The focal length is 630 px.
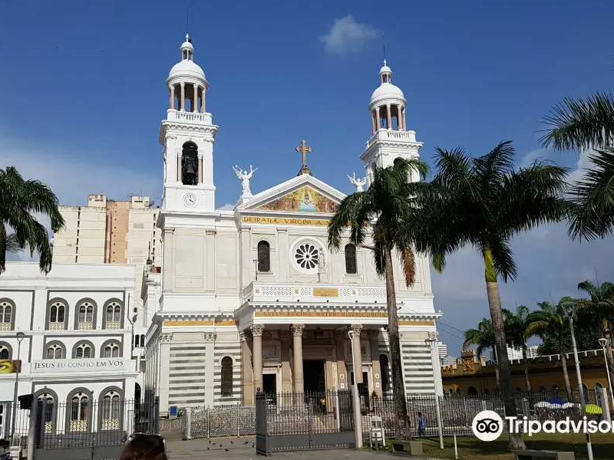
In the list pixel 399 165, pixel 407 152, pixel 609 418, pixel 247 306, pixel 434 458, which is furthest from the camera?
pixel 407 152

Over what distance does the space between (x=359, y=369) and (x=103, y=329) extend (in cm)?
1854

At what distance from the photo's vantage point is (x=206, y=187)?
42855mm

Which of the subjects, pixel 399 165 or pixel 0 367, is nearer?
pixel 399 165

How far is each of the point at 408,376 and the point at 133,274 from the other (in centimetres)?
2094

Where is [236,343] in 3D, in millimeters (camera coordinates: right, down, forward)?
(-4620, 7497, 41071)

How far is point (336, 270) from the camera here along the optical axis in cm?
4390

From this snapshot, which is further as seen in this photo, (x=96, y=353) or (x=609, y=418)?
(x=96, y=353)

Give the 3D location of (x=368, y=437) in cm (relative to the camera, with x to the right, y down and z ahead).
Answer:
(268, 902, 2719)

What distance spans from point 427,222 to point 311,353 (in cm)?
1969

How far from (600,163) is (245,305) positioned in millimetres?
25534

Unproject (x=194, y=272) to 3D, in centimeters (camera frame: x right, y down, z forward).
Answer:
(-746, 283, 4141)

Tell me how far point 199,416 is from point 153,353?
14.0 metres

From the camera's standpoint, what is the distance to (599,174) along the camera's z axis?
15.6 m

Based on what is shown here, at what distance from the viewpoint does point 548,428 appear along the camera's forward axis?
2675 cm

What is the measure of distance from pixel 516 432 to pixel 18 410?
29842 mm

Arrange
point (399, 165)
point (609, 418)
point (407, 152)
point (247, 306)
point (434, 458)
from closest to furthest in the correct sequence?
point (434, 458)
point (609, 418)
point (399, 165)
point (247, 306)
point (407, 152)

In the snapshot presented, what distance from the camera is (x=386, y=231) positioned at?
93.9 feet

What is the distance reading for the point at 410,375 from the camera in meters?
43.5

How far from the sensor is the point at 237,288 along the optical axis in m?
42.1

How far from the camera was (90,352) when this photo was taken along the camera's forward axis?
4313 cm

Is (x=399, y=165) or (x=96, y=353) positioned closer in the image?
(x=399, y=165)

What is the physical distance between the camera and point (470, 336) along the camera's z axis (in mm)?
59226
